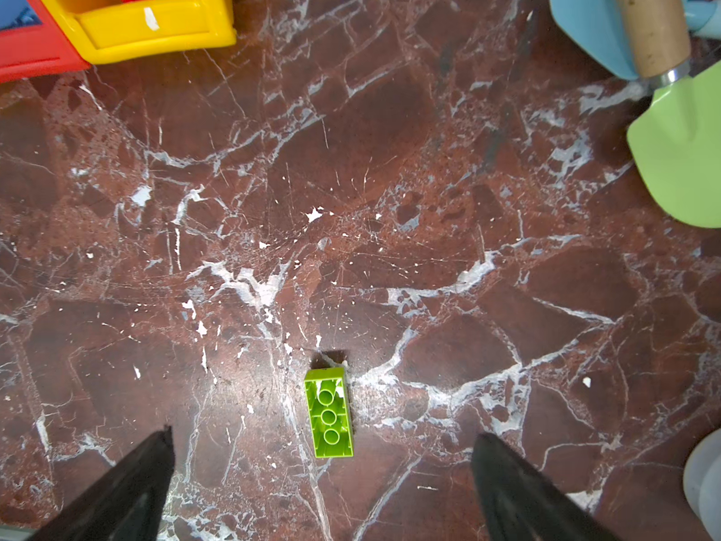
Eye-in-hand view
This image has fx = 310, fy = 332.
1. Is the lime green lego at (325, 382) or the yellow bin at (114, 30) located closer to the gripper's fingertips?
The lime green lego.
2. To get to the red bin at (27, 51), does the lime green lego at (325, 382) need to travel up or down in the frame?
Up.
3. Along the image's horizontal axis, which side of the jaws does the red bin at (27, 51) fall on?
Left.
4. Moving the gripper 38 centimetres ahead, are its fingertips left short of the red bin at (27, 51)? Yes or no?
No.
